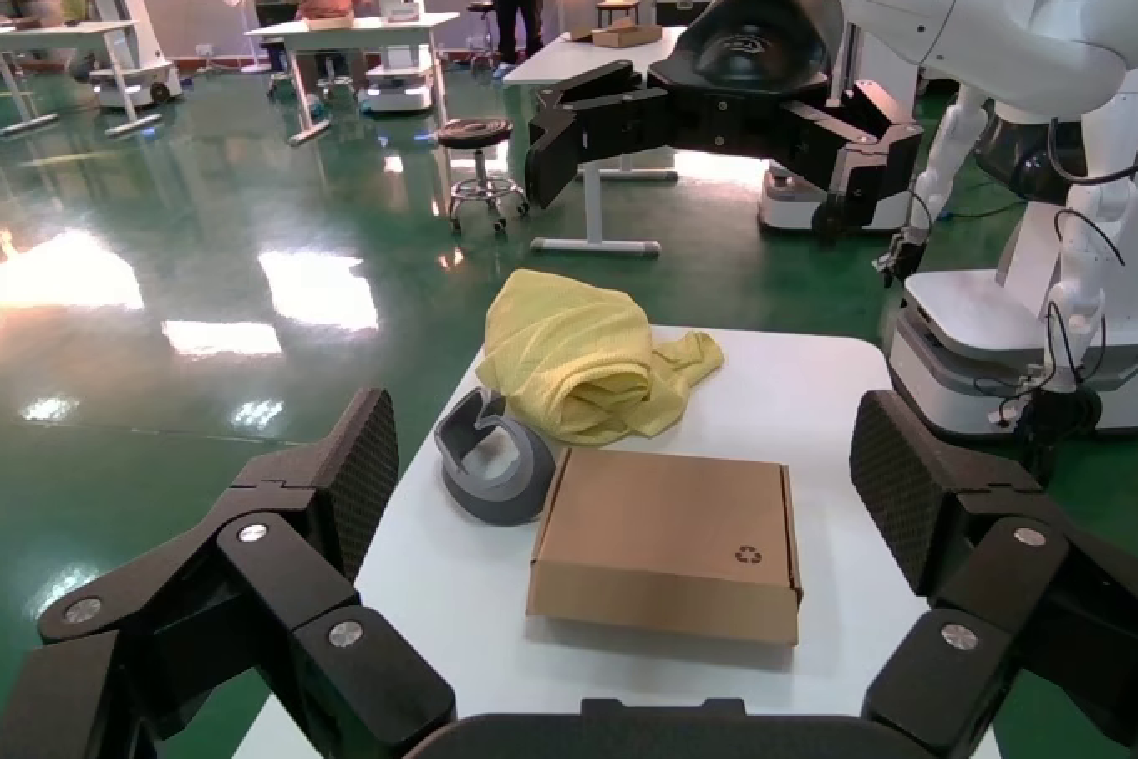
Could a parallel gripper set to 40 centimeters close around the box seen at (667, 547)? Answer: Yes.
